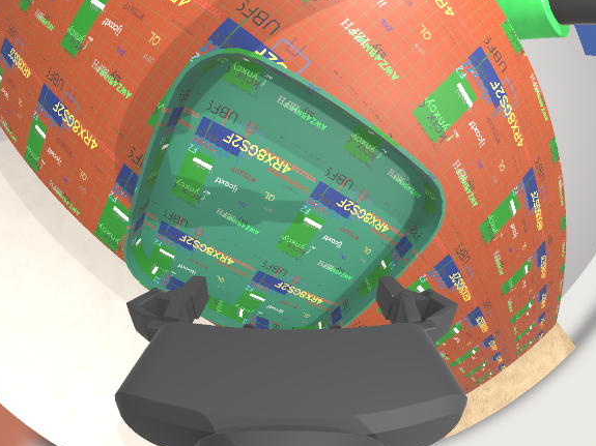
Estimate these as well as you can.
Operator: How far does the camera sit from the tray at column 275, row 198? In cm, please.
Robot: 24.9 centimetres
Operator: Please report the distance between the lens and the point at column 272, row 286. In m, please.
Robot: 0.306 metres
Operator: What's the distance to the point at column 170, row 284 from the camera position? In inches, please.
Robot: 11.2 inches
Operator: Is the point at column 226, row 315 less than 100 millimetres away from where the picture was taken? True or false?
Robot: false
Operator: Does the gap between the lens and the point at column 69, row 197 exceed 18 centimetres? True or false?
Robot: true
